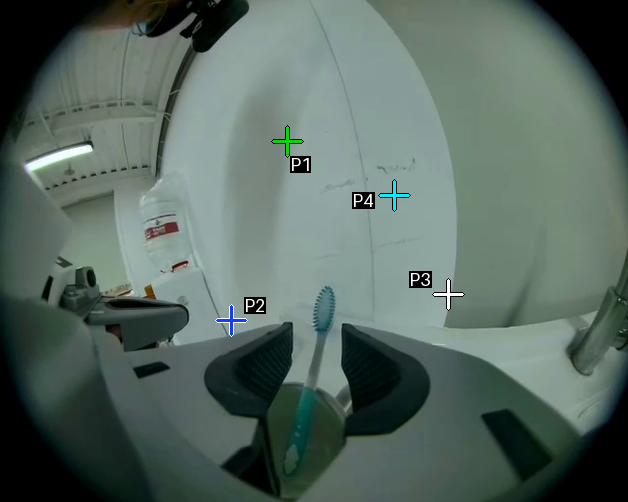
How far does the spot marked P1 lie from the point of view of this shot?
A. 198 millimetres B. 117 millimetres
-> A
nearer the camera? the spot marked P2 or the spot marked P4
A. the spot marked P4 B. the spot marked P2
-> A
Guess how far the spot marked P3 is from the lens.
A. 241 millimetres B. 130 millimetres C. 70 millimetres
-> B
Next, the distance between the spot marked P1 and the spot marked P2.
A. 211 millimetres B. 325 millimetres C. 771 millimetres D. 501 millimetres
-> C
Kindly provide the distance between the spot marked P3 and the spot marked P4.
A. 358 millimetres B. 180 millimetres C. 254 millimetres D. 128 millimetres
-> D
